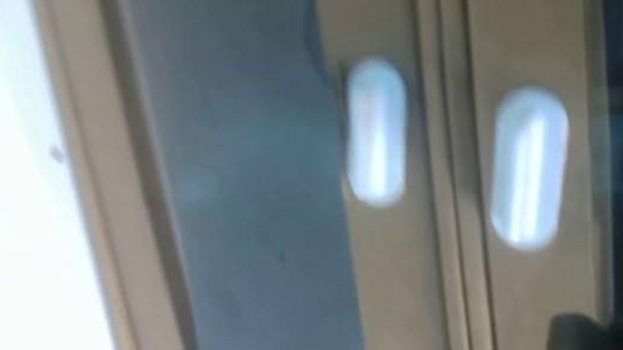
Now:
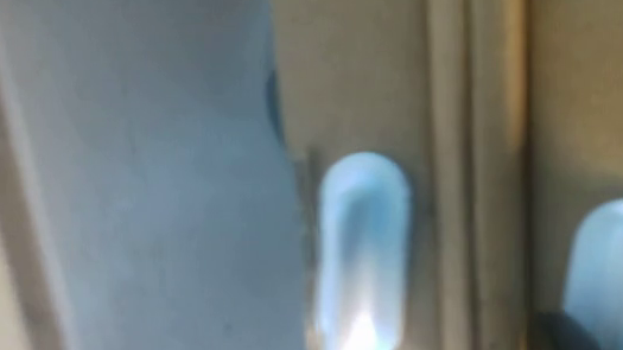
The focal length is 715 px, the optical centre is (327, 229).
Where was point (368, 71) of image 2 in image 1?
[370, 8]
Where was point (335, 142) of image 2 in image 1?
[351, 54]
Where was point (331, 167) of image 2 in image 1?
[354, 69]
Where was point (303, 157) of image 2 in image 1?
[332, 65]
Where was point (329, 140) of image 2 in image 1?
[347, 53]
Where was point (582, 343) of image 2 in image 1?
on the gripper
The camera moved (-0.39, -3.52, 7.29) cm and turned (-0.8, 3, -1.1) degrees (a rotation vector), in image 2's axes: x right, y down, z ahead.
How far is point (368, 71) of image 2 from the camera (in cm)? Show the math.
Same point in image 1: (370, 8)
Lens distortion: small
Without the rotation = (370, 8) rotated by (0.8, -3, 1.1) degrees = (337, -2)
Disparity in y = -2 - 71 = -73 px
Pixels from centre = -2 - 229 = -231 px
Depth = (focal length × move down - pixels from centre × move ahead) / disparity = (715 × (-3.52) - (-231) × 7.29) / (-73) = (-2516.8 - (-1683.99)) / (-73) = -832.81 / (-73) = 11.4 cm
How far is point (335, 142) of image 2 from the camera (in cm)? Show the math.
Same point in image 1: (351, 54)
Lens distortion: small
Without the rotation = (351, 54) rotated by (0.8, -3, 1.1) degrees = (317, 44)
Disparity in y = 44 - 142 = -98 px
Pixels from centre = 44 - 229 = -185 px
Depth = (focal length × move down - pixels from centre × move ahead) / disparity = (715 × (-3.52) - (-185) × 7.29) / (-98) = (-2516.8 - (-1348.65)) / (-98) = -1168.15 / (-98) = 11.9 cm
